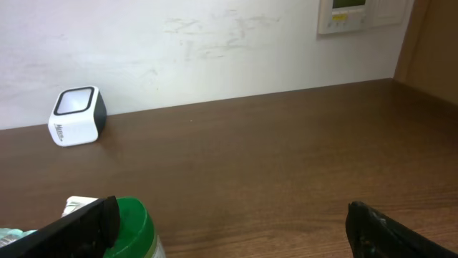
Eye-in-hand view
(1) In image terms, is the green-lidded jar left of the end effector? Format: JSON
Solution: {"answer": true}
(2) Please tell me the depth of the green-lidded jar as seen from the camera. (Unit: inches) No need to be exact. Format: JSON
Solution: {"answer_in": 7}
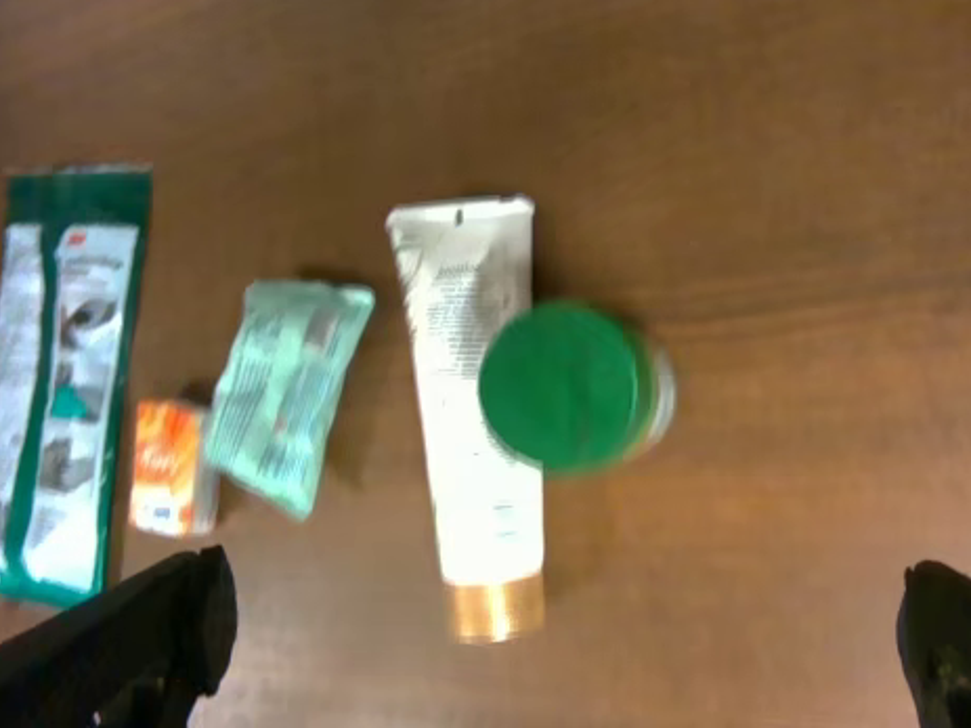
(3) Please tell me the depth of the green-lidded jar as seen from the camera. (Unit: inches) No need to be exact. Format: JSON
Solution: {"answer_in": 10}
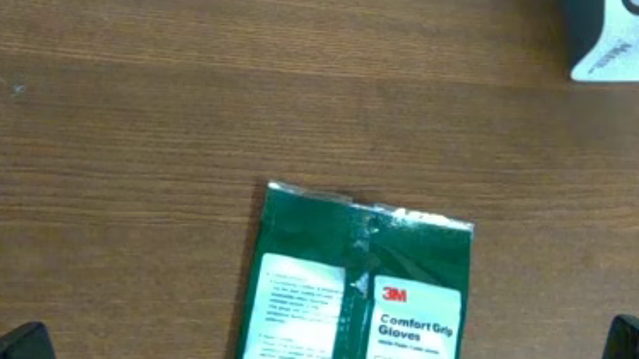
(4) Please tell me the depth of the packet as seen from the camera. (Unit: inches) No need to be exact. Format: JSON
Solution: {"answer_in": 13}
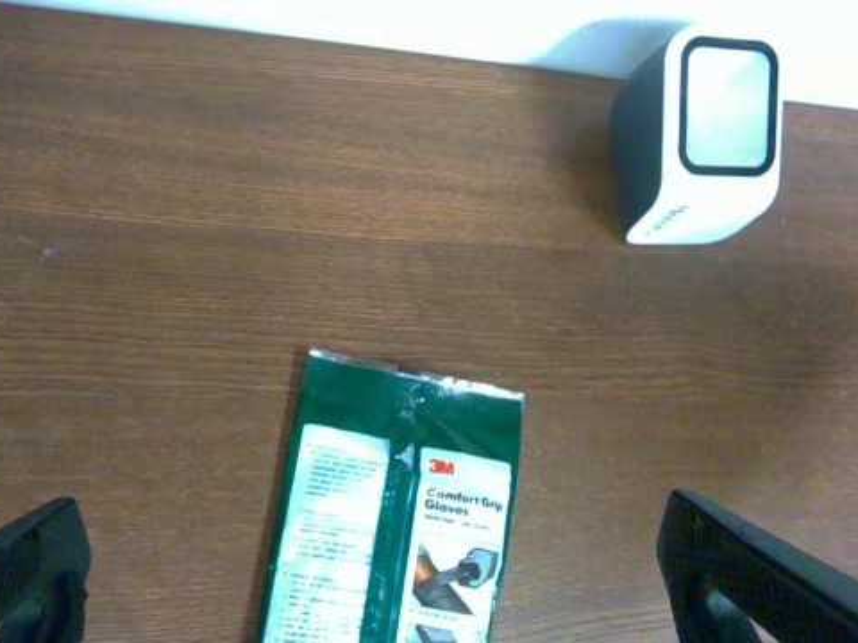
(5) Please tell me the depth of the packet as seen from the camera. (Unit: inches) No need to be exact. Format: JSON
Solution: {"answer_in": 13}
